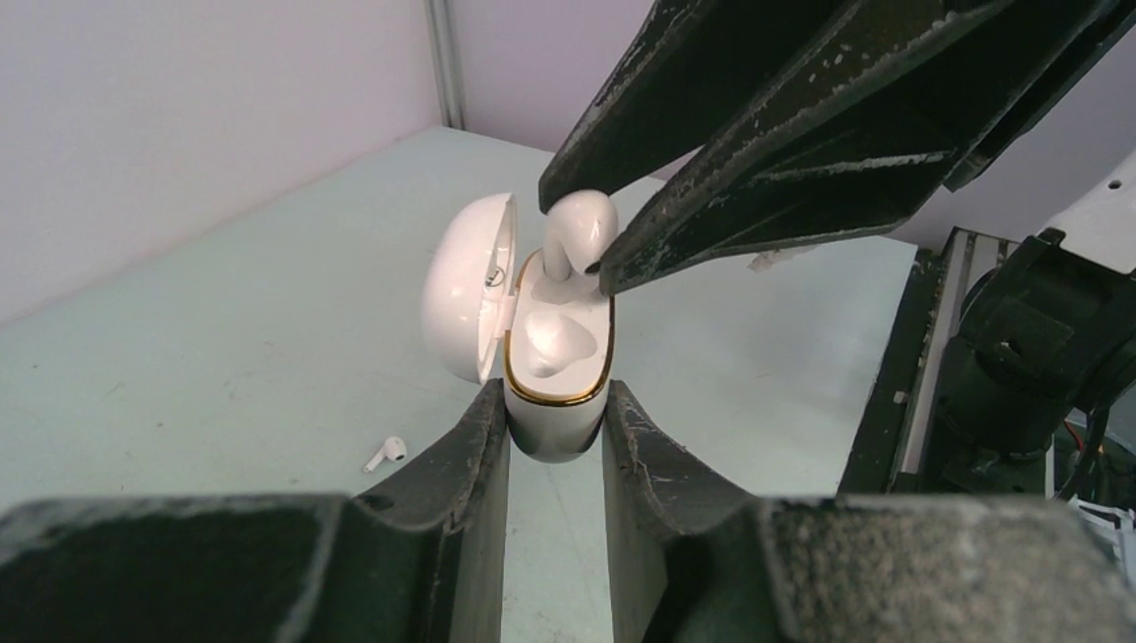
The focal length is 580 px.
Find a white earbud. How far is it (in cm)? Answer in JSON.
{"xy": [582, 231], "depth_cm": 12.3}
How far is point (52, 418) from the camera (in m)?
0.447
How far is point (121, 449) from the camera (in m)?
0.423
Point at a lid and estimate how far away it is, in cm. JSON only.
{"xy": [466, 295], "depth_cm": 11.0}
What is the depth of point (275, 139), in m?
0.701
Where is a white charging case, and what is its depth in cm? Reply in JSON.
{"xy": [549, 315], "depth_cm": 12.6}
